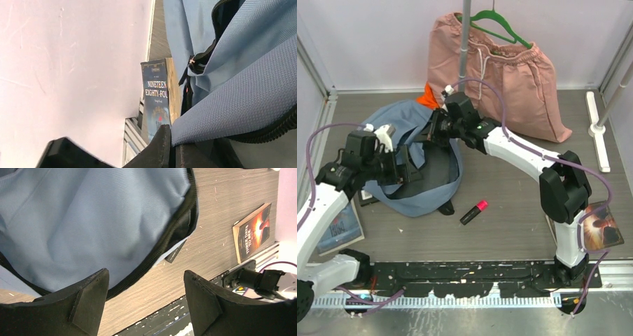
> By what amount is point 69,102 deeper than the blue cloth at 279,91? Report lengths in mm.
Close to 519 mm.
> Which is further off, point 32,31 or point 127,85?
Point 127,85 is deeper.
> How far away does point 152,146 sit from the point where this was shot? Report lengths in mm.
Estimated at 102 mm.
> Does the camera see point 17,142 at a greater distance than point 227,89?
yep
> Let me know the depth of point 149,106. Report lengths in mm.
The depth is 562 mm.
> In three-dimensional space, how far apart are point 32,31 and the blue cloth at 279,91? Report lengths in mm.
Around 513 mm.
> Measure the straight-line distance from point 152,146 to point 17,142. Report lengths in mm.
I get 600 mm.
